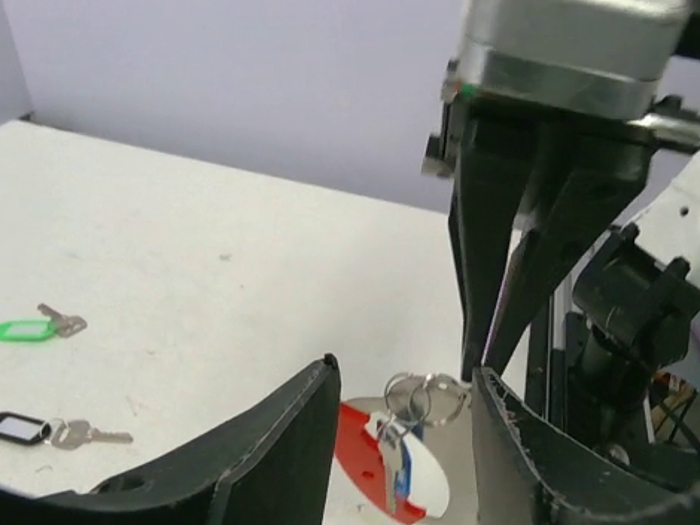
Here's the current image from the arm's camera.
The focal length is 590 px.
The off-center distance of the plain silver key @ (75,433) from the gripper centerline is 24 centimeters left.
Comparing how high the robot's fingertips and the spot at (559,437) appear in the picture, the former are higher.
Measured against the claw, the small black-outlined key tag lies left.
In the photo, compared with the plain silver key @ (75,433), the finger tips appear higher.
